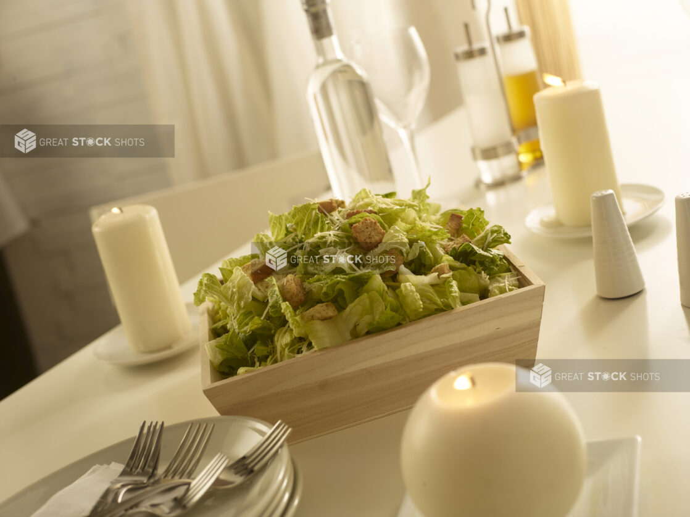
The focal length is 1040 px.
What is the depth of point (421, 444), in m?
0.655
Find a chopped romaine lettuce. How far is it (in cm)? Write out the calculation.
Location: (349, 277)
Opposite edges: (213, 316), (506, 233)
Span in the image = √((506 − 213)² + (316 − 233)²) = 305 px
Actual span ≈ 25.5 cm
Distance = focal length × actual span / span in the image = 1040 × 25.5 / 305 = 87.0 cm
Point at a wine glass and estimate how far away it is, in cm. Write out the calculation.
Location: (397, 81)
Opposite edges: (385, 31), (421, 187)
Span in the image = √((421 − 385)² + (187 − 31)²) = 160 px
Actual span ≈ 20.0 cm
Distance = focal length × actual span / span in the image = 1040 × 20.0 / 160 = 130.0 cm
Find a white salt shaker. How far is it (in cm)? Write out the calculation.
Location: (613, 250)
Opposite edges: (602, 190), (622, 297)
Span in the image = √((622 − 602)² + (297 − 190)²) = 109 px
Actual span ≈ 9.6 cm
Distance = focal length × actual span / span in the image = 1040 × 9.6 / 109 = 91.6 cm
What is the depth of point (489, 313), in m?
0.816
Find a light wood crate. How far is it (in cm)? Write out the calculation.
Location: (379, 364)
Opposite edges: (216, 409), (539, 318)
Span in the image = √((539 − 216)² + (409 − 318)²) = 336 px
Actual span ≈ 26.5 cm
Distance = focal length × actual span / span in the image = 1040 × 26.5 / 336 = 82.0 cm
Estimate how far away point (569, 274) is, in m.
1.007
